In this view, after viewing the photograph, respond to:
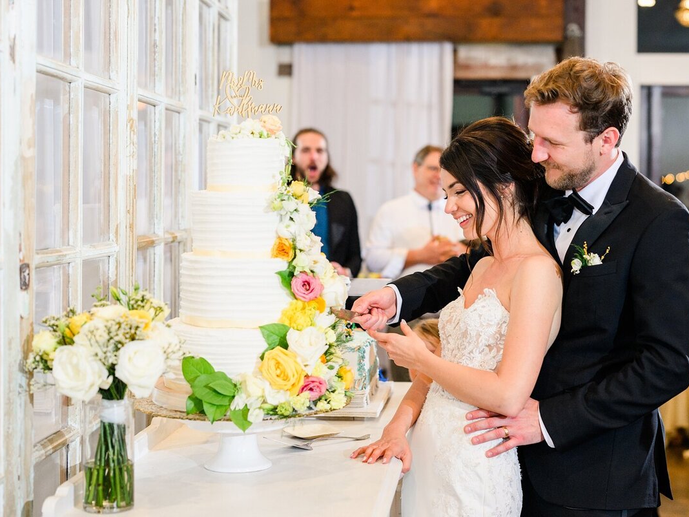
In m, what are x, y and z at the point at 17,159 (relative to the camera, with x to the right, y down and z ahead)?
(-0.60, -0.18, 1.52)

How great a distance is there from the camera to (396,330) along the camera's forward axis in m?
3.30

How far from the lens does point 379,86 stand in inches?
247

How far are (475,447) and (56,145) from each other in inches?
46.5

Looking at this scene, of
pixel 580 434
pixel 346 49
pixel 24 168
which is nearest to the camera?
pixel 24 168

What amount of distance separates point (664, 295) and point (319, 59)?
193 inches

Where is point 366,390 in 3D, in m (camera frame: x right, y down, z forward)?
(0.07, 0.40, 2.47)

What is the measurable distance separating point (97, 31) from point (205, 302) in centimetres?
71

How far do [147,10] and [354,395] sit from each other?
4.15 ft

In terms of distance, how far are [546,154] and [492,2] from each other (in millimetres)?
4364

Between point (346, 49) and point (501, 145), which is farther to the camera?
point (346, 49)

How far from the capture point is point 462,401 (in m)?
2.00

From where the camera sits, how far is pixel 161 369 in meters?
1.52

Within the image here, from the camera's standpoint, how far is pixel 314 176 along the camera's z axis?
465 centimetres

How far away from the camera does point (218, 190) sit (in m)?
1.93

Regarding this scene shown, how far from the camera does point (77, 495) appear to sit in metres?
1.63

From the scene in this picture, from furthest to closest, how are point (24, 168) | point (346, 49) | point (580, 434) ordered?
point (346, 49)
point (580, 434)
point (24, 168)

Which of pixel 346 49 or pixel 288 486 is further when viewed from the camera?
pixel 346 49

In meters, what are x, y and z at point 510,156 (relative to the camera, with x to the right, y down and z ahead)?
(0.41, -0.25, 2.02)

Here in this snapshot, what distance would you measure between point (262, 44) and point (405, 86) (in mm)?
1180

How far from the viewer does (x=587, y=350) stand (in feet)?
6.19

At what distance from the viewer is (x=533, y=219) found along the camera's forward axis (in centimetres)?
208

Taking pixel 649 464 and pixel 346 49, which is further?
pixel 346 49
